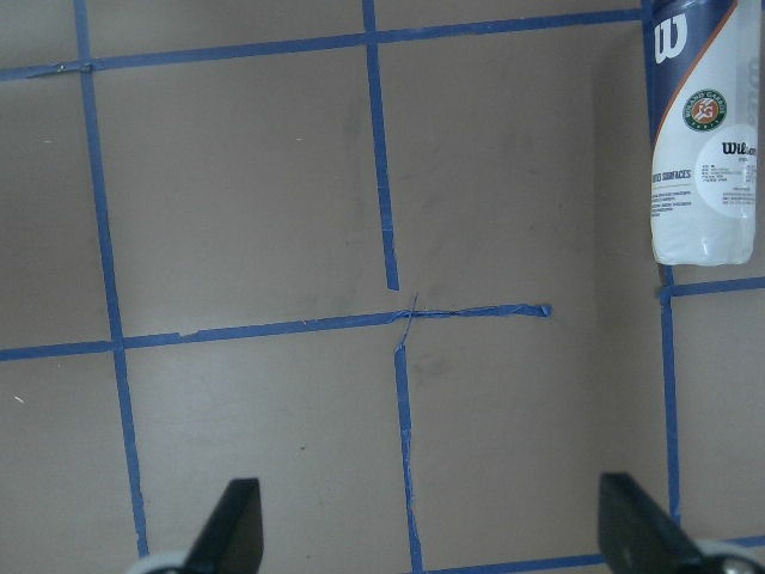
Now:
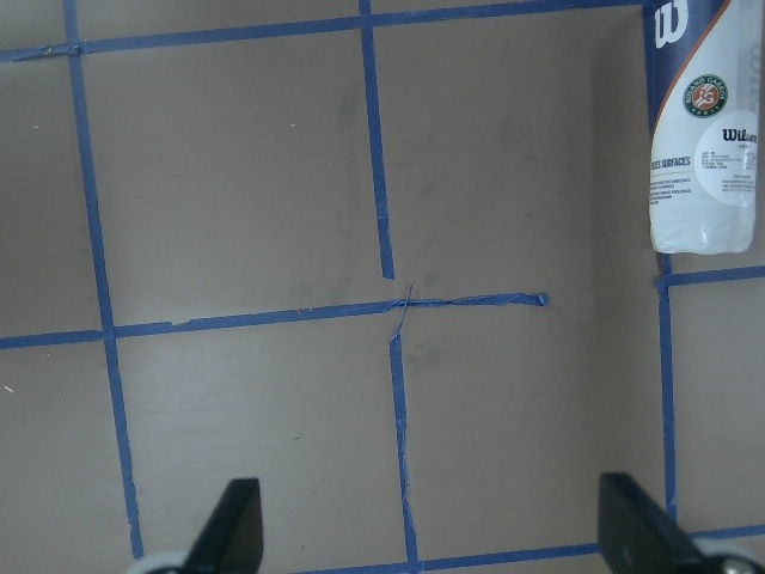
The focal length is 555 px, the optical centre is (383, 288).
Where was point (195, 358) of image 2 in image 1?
[202, 368]
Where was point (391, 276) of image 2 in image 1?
[396, 288]
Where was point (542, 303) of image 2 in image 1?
[545, 314]
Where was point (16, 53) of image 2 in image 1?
[29, 70]
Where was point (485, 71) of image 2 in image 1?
[488, 86]
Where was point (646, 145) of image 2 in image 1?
[647, 158]
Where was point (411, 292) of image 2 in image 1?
[416, 303]
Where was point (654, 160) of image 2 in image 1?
[655, 173]
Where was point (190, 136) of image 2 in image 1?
[199, 151]
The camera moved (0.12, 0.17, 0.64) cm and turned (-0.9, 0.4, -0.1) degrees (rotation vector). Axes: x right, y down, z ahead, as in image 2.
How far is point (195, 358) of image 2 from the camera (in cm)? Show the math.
Same point in image 1: (202, 368)
Lens distortion: small
Without the rotation = (202, 368) rotated by (0.9, -0.4, 0.1) degrees = (198, 359)
Shift in x = 198 - 195 = 3 px, too small to triangulate
Depth by eye ≈ 48.1 cm
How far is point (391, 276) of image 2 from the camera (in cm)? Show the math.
Same point in image 1: (396, 288)
Lens distortion: small
Without the rotation = (396, 288) rotated by (0.9, -0.4, 0.1) degrees = (392, 279)
Shift in y = 279 - 276 = 3 px, too small to triangulate
Depth by eye ≈ 47.8 cm
